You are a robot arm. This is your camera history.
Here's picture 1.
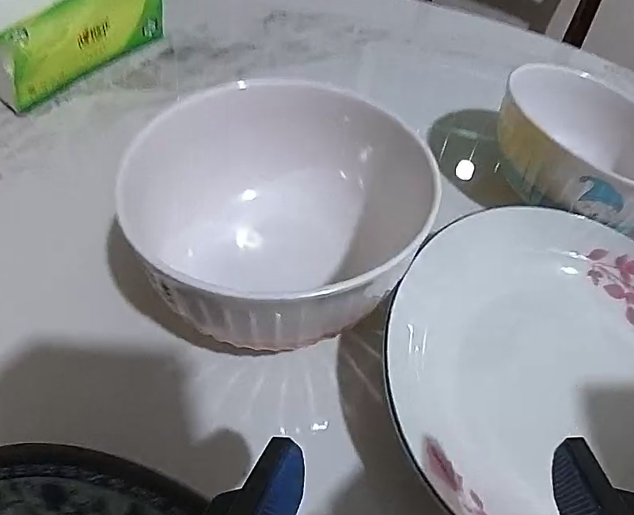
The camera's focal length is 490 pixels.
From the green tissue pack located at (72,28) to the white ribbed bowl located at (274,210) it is 8.6 in.
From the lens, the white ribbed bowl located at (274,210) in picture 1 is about 8.8 in away.
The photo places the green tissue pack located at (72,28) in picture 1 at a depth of 11.1 in.
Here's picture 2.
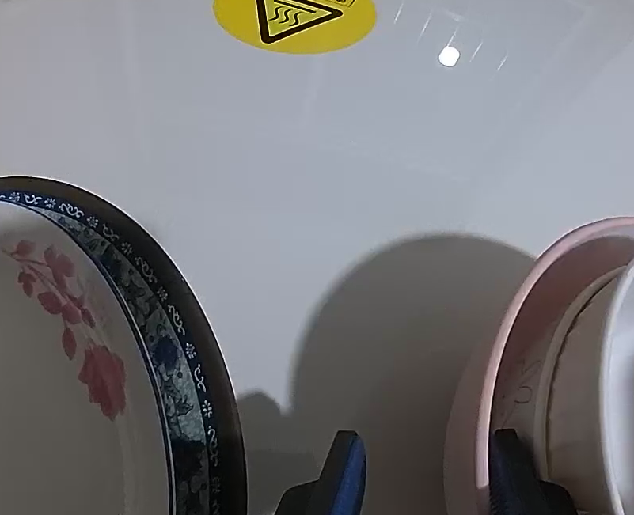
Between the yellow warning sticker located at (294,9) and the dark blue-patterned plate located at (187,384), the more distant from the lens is the yellow warning sticker.
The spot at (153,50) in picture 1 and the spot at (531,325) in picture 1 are 13.2 in apart.
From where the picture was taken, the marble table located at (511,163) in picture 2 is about 9.4 in away.
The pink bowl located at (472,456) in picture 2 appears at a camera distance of 3.9 in.
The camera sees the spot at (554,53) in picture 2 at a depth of 11.7 in.
